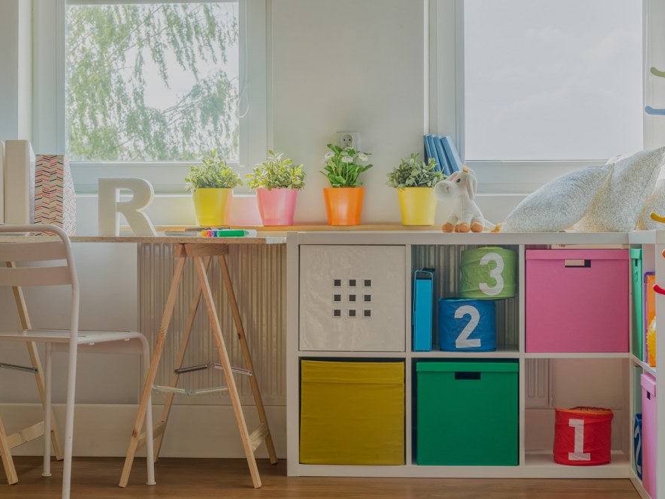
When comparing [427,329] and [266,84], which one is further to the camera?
[266,84]

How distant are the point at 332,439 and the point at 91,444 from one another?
913 mm

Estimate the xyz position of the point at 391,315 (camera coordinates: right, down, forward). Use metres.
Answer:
(0.19, 0.21, 2.25)

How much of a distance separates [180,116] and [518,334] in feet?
4.92

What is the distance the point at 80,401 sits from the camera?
103 inches

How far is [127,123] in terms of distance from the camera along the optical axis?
278 cm

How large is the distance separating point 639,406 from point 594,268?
1.42 ft

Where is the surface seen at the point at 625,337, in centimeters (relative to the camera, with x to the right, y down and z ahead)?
(90, 27, 222)

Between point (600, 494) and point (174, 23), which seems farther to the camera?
point (174, 23)

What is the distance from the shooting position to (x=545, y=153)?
8.91 ft

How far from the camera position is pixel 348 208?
2551 mm

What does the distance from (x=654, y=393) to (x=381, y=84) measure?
4.48 ft

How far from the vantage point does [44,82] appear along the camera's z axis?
275 cm

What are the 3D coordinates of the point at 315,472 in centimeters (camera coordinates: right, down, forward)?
(-5, 70, 225)

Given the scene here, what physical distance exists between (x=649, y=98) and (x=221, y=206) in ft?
5.30

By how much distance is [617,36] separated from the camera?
270cm

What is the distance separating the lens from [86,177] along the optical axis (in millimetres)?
2758

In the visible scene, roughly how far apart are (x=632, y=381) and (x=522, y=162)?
90cm

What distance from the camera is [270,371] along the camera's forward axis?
2.55m

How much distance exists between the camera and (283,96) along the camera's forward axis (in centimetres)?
261

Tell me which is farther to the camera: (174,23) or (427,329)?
(174,23)
